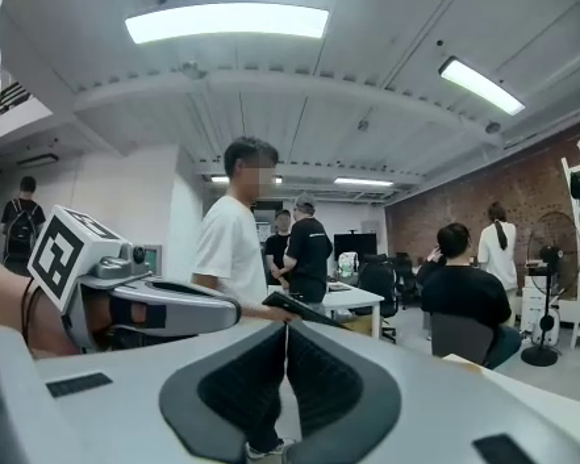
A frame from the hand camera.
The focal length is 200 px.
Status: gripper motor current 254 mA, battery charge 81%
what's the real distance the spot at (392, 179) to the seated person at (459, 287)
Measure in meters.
3.58 m
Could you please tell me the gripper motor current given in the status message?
254 mA
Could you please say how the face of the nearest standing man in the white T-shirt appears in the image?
His face has been pixelated, so its features are obscured.
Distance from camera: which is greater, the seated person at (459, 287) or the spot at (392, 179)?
The spot at (392, 179)
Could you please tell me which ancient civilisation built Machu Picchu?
The Inca civilisation
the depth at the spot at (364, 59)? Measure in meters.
1.45 m
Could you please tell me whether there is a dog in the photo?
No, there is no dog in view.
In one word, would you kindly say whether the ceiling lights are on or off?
On
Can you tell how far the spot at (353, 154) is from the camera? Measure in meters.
3.37 m
